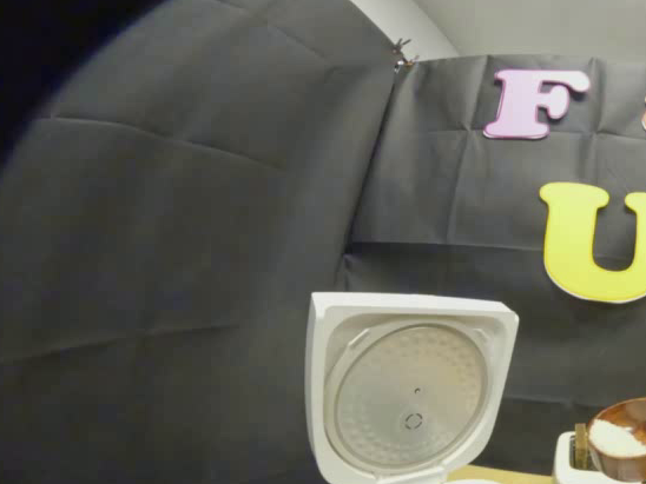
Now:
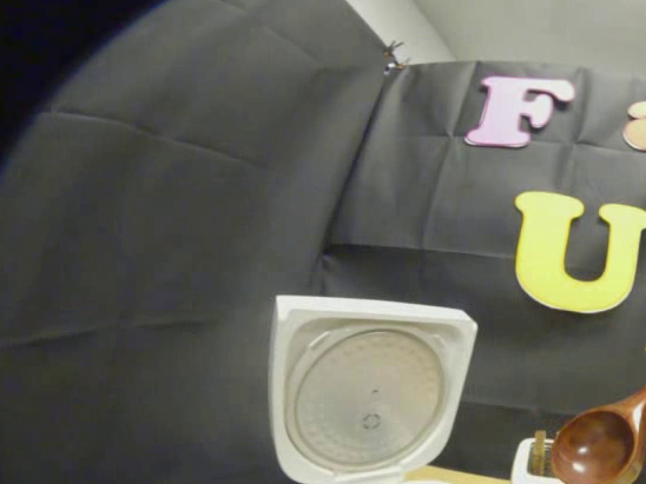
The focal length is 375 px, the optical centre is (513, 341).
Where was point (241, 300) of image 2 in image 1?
[265, 303]
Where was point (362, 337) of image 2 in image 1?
[403, 333]
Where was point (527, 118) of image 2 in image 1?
[544, 109]
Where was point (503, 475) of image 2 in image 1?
[545, 470]
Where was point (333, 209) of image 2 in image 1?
[353, 206]
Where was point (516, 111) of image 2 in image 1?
[533, 103]
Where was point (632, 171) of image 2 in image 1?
out of view
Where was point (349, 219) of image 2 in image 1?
[370, 216]
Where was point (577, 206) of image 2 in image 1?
[602, 196]
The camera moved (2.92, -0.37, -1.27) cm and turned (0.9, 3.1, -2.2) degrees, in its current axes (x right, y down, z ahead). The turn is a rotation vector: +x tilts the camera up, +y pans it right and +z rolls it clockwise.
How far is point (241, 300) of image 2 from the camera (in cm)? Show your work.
Same point in image 1: (265, 303)
Lens distortion: too large to triangulate
Estimated depth ≈ 66.4 cm
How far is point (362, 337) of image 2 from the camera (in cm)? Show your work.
Same point in image 1: (403, 333)
Lens distortion: too large to triangulate
Estimated depth ≈ 36.9 cm
